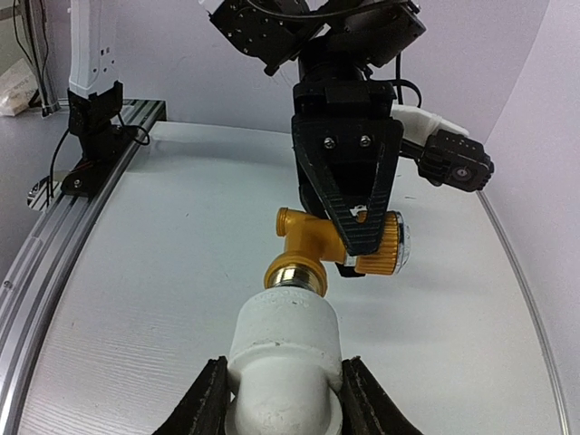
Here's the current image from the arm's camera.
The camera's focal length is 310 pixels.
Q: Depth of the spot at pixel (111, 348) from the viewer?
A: The depth is 29.6 cm.
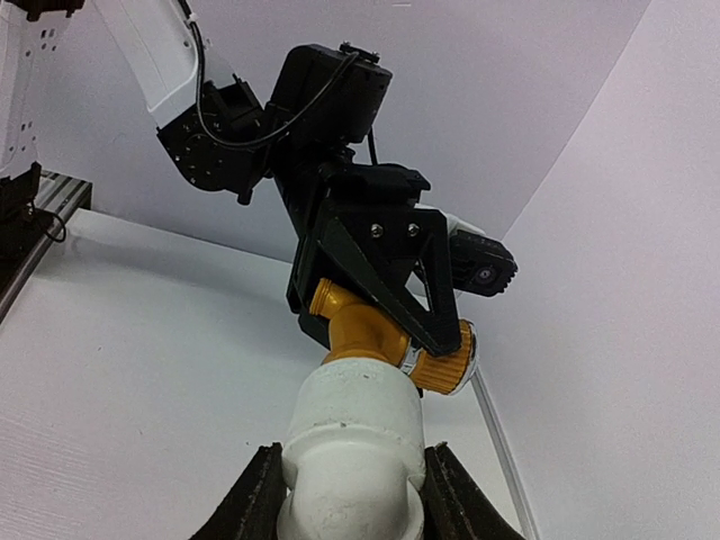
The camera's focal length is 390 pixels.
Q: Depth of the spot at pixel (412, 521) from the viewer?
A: The depth is 7.4 cm.
